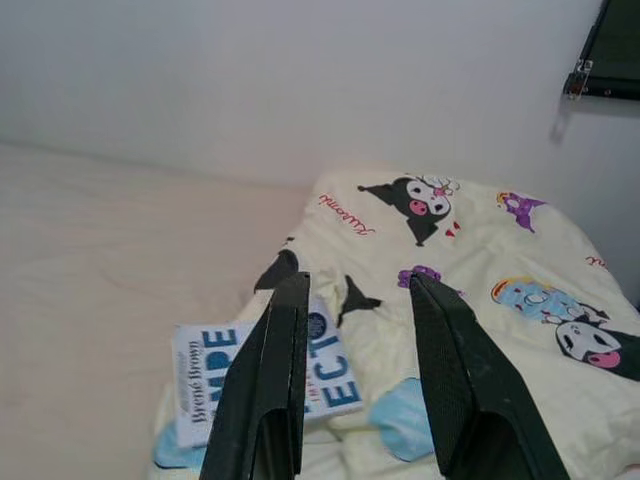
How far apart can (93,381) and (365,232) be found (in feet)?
1.779

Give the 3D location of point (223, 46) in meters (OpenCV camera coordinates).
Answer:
(-0.235, -0.457, 0.973)

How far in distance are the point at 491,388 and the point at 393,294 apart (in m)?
0.630

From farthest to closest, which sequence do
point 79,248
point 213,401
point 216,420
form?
point 79,248 → point 213,401 → point 216,420

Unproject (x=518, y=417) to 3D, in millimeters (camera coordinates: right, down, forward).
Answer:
(32, 30, 65)

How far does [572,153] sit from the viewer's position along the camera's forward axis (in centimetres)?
96.6

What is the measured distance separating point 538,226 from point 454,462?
0.946 metres

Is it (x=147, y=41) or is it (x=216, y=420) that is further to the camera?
(x=147, y=41)

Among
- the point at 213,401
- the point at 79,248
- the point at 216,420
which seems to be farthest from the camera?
the point at 79,248

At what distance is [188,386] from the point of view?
1.450 feet

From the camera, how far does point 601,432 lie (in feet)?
1.458

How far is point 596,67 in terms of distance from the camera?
0.864 meters

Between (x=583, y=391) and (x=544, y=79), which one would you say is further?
(x=544, y=79)

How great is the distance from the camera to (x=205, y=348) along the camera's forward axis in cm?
48.3

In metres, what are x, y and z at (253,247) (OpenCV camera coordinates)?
(-0.142, 0.025, 0.857)

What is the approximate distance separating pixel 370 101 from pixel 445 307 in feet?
3.161

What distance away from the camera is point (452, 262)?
784 millimetres

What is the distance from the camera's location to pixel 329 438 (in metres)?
0.448

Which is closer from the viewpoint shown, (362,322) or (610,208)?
(362,322)

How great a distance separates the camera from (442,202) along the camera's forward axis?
36.55 inches

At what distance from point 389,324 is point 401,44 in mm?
671

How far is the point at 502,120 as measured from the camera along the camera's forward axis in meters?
0.957

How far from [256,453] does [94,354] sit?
25.13 inches
